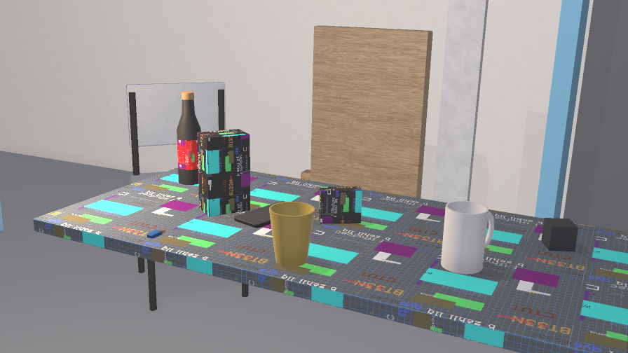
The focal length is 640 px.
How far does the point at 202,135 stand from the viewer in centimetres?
137.3

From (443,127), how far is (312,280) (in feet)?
5.917

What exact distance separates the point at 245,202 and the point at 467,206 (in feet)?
1.651

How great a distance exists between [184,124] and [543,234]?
0.870 m

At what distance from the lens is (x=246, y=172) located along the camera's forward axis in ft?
4.632

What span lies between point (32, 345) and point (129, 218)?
1.217 metres

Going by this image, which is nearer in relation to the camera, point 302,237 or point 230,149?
point 302,237

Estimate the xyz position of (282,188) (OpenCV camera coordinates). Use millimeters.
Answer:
(-80, 31, 1608)

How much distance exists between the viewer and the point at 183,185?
161.7 cm

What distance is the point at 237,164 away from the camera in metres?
1.396

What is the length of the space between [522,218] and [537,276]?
1.030 feet

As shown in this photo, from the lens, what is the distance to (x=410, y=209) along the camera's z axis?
1474 mm

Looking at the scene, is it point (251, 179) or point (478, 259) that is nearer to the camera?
point (478, 259)

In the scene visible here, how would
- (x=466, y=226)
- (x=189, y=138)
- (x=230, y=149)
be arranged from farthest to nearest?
(x=189, y=138)
(x=230, y=149)
(x=466, y=226)

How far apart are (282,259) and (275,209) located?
0.093m

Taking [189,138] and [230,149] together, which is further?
[189,138]

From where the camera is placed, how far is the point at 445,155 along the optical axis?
279.2 cm

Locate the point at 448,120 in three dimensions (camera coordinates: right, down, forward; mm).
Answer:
(576, -242, 2750)

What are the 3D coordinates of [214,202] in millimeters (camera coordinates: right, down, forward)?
(-217, 56, 1392)

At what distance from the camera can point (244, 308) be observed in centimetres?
260.0

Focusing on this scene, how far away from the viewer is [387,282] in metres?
1.097

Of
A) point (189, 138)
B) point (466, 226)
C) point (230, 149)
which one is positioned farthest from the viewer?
point (189, 138)

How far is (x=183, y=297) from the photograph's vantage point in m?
2.682
